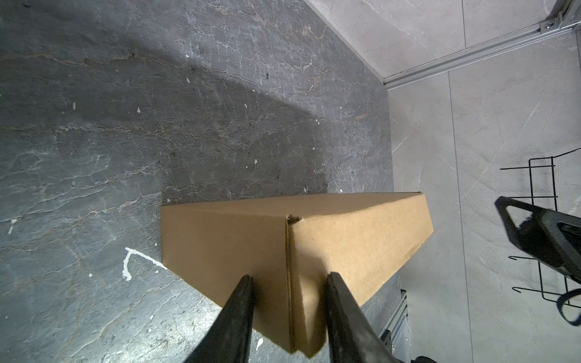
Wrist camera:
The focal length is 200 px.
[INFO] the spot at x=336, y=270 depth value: 9.3 cm
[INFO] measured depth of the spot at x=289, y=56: 32.3 cm
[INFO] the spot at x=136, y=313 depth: 16.6 cm
